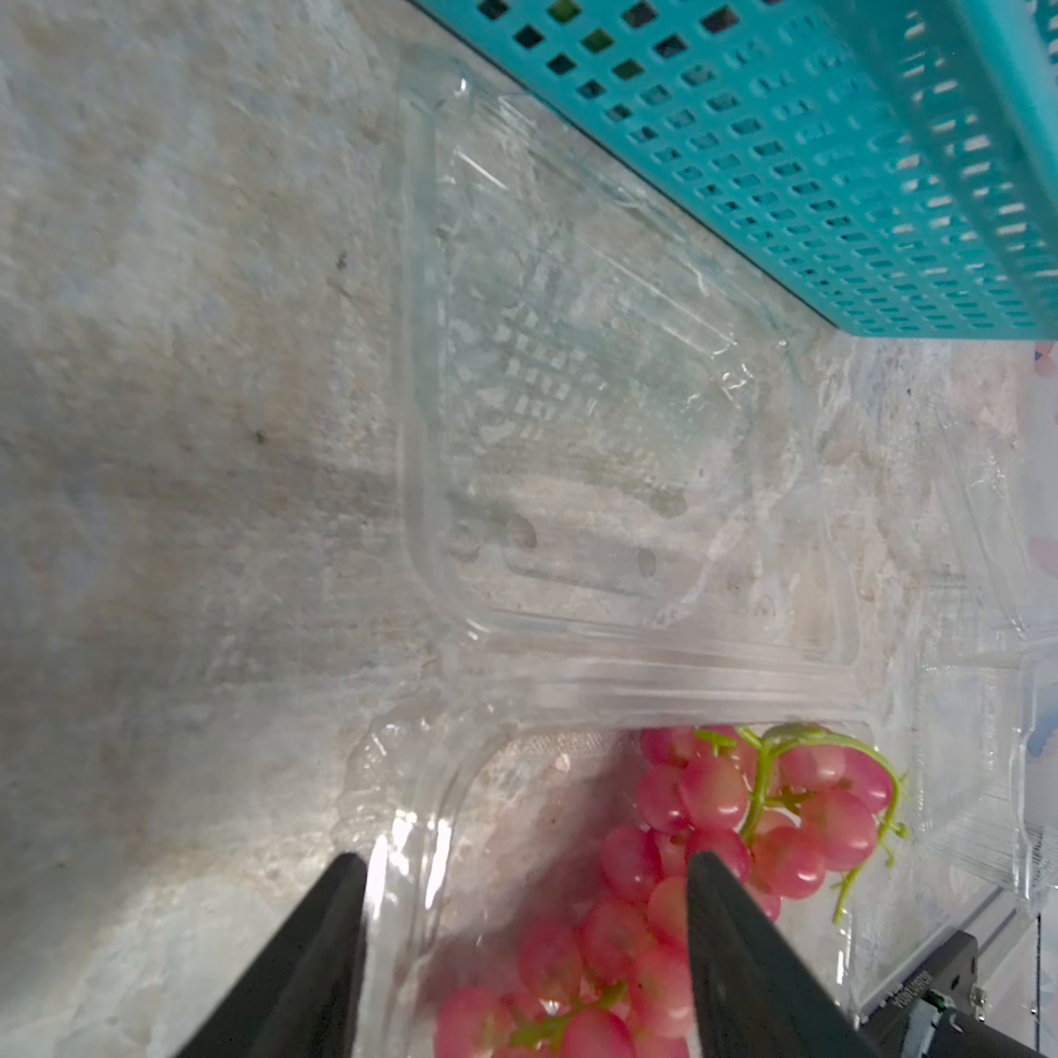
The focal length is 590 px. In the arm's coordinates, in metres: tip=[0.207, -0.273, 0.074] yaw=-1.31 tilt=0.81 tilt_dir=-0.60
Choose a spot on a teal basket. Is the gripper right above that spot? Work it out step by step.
Teal basket: at (922, 152)
Spot straight below the gripper: (373, 769)
Gap right in the picture ≈ 0.105 m
Gap up in the picture ≈ 0.141 m
Picture right, in the arm's axes = (cos(yaw), sin(yaw)) = (cos(-1.31), sin(-1.31)) = (0.258, -0.966)
Picture up, in the arm's axes = (-sin(yaw), cos(yaw)) = (0.966, 0.258)
Move = gap right * picture right + gap up * picture up = 0.105 * (0.258, -0.966) + 0.141 * (0.966, 0.258) = (0.163, -0.065) m
Target = tip + move = (0.207, -0.273) + (0.163, -0.065) = (0.370, -0.338) m
Length of the move = sqrt(0.163^2 + (-0.065)^2) = 0.175 m
Lined up (within 0.02 m)? 0.175 >= 0.02, so no
